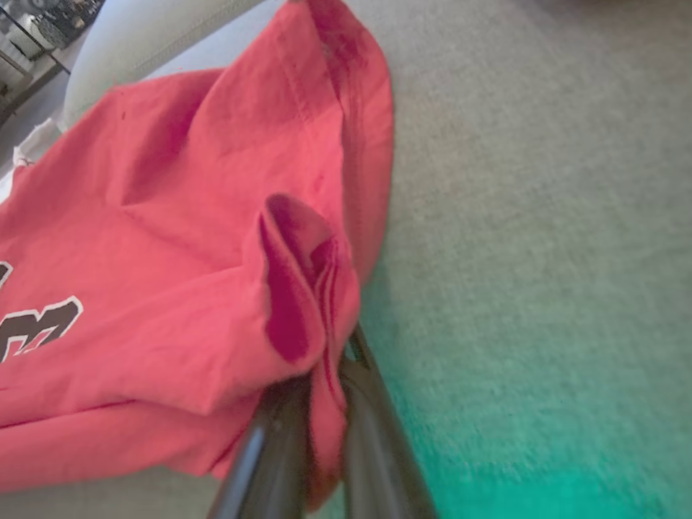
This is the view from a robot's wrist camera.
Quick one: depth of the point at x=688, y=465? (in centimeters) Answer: About 6.9 cm from the camera.
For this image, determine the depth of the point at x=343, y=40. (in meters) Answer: Roughly 0.149 m from the viewpoint.
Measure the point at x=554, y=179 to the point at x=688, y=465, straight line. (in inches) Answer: Estimated: 2.9 in.
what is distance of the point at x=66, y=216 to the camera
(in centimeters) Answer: It's roughly 17.9 cm from the lens.
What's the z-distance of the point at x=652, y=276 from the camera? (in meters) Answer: Close to 0.086 m.
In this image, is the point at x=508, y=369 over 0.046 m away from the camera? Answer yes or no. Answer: Yes
